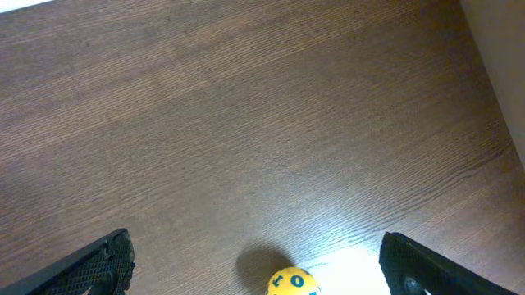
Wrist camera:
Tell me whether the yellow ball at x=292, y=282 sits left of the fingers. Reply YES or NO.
NO
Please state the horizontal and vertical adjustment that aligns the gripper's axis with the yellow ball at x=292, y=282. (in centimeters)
3.6 cm right, 19.2 cm down
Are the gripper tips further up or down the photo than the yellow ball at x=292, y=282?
up
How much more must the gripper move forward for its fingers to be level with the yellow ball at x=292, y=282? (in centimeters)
13.7 cm
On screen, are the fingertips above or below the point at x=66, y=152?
below
